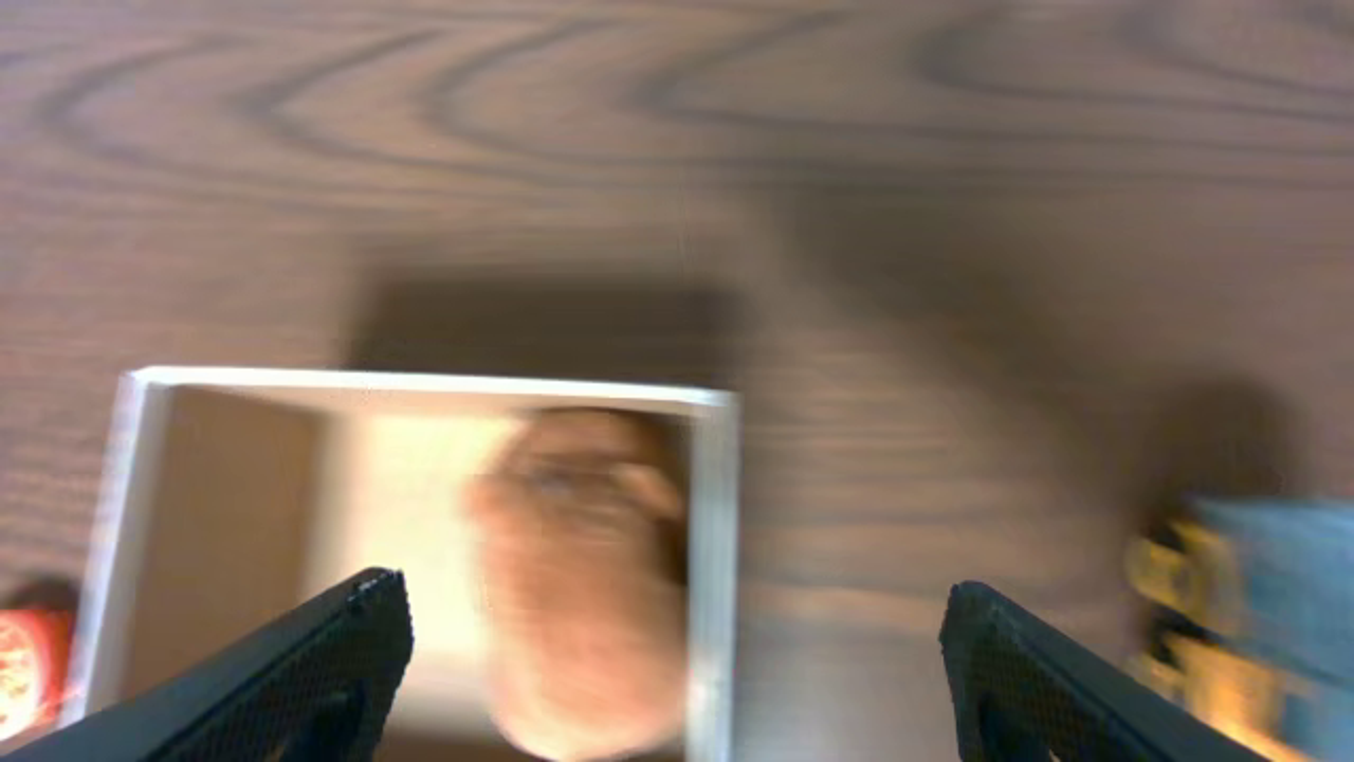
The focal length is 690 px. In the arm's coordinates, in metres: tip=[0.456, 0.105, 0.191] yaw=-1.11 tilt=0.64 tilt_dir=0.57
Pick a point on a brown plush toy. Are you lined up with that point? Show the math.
Brown plush toy: pixel (576, 509)
Going straight down, the gripper lands at: (702, 574)
Gap right in the image ≈ -0.040 m
Gap up in the image ≈ 0.019 m
Image right, in the arm's axes = (cos(yaw), sin(yaw)) = (cos(-1.11), sin(-1.11)) = (0.445, -0.896)
Image up, in the arm's axes = (-sin(yaw), cos(yaw)) = (0.896, 0.445)
Move = gap right · image right + gap up · image up = -0.040 · (0.445, -0.896) + 0.019 · (0.896, 0.445) = (-0.001, 0.044) m
New position = tip + move = (0.456, 0.105) + (-0.001, 0.044) = (0.455, 0.149) m
Distance to move = √((-0.001)² + 0.044²) = 0.044 m
Lined up (within 0.02 m)? 0.044 ≥ 0.02, so no
